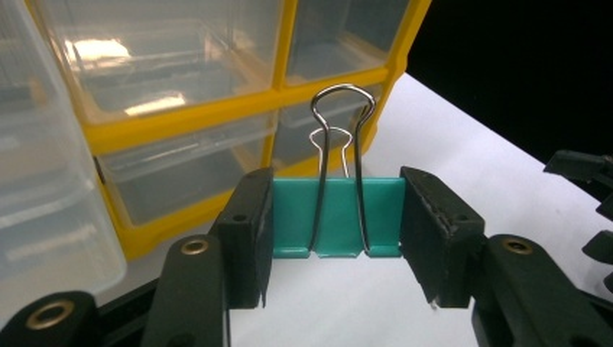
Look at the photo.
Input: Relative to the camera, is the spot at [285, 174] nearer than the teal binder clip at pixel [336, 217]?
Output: No
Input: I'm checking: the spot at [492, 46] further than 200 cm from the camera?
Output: No
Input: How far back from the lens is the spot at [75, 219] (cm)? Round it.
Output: 19 cm
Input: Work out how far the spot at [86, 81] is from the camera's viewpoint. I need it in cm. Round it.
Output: 15 cm
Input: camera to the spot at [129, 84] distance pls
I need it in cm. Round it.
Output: 16 cm
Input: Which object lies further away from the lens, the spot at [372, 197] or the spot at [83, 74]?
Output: The spot at [83, 74]
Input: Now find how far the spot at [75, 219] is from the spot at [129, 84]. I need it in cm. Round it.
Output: 10 cm
